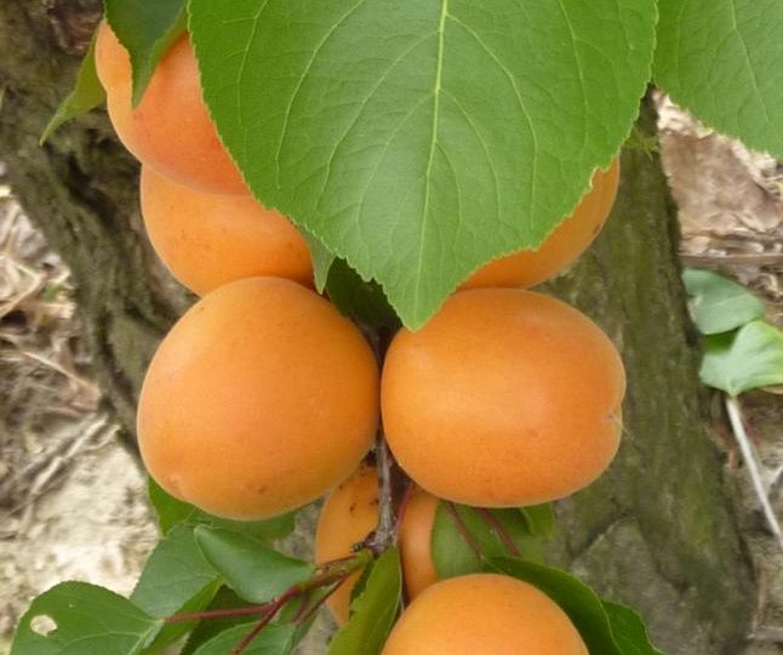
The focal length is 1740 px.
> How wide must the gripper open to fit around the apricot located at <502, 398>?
5.0 centimetres
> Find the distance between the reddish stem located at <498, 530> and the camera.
39.3 centimetres
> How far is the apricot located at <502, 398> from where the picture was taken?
35.5 centimetres
